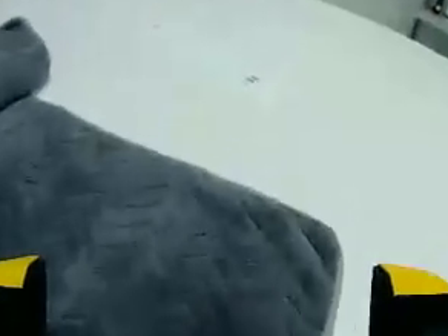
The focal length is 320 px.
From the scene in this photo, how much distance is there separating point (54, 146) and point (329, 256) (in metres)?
0.229

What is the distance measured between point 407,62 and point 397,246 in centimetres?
48.3

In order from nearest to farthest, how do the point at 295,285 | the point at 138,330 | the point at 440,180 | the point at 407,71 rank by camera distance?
1. the point at 138,330
2. the point at 295,285
3. the point at 440,180
4. the point at 407,71

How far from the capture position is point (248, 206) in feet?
0.782

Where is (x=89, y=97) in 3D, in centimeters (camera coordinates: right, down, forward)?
(-13.9, -7.1, 31.1)

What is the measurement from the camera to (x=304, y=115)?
0.348m

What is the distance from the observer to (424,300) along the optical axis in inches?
3.05

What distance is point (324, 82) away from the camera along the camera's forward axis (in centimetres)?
41.8

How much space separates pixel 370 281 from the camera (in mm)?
209

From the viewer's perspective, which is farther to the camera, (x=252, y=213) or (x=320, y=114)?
(x=320, y=114)

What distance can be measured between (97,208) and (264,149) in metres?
0.156

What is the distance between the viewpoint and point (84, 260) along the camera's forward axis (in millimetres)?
182

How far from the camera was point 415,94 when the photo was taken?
0.449 metres

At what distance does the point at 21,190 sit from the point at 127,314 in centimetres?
12.2

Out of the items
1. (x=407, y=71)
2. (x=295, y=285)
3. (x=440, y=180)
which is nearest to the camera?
(x=295, y=285)

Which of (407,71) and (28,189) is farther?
(407,71)

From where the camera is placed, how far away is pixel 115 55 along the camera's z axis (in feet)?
1.260

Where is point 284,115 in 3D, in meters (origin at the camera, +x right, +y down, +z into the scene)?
(0.065, -0.055, 0.342)

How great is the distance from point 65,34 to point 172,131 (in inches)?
10.85

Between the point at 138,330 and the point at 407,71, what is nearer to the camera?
the point at 138,330

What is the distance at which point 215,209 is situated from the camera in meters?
0.232

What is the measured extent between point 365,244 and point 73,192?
22.3 centimetres

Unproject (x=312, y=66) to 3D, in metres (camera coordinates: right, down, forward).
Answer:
(0.131, -0.144, 0.446)
